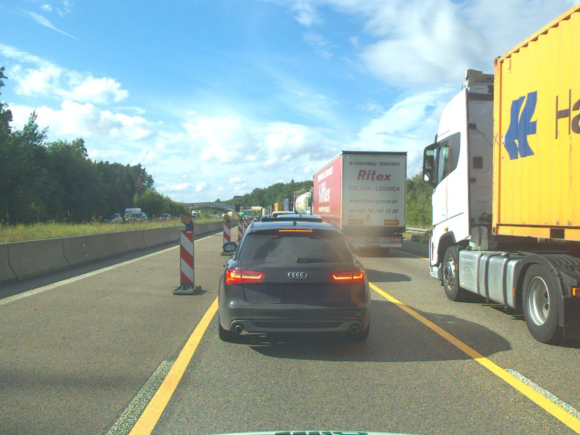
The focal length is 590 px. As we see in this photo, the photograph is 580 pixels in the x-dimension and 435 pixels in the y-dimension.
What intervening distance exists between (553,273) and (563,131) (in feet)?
5.39

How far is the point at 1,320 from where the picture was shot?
8.28 metres

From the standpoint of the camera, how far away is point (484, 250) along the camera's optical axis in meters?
9.87

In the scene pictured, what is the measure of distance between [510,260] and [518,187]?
1.02 metres

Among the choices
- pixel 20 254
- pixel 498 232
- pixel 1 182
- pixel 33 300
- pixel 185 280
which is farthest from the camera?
pixel 1 182

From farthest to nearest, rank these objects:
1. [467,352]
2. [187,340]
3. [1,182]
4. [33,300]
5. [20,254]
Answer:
1. [1,182]
2. [20,254]
3. [33,300]
4. [187,340]
5. [467,352]

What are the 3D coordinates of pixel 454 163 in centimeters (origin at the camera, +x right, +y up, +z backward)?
(309, 97, -1103)

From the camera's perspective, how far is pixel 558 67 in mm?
7069

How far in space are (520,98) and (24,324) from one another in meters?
7.53

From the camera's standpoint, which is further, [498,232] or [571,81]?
[498,232]

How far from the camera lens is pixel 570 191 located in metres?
6.83

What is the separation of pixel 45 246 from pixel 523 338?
1240 centimetres

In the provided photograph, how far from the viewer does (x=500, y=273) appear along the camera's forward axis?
28.4ft

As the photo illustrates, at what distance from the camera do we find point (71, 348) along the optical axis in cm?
673

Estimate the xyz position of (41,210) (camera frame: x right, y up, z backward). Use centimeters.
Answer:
(-2996, 78, -7072)

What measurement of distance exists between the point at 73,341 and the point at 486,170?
23.7 ft

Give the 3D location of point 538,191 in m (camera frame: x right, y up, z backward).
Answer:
(3.25, 0.33, -7.64)

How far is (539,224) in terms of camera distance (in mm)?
7614

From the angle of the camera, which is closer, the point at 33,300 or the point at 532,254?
the point at 532,254

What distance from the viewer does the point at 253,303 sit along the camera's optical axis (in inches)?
253

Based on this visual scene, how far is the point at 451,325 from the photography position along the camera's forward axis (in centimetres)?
834

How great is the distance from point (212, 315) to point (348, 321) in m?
3.21

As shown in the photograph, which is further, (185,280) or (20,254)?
(20,254)
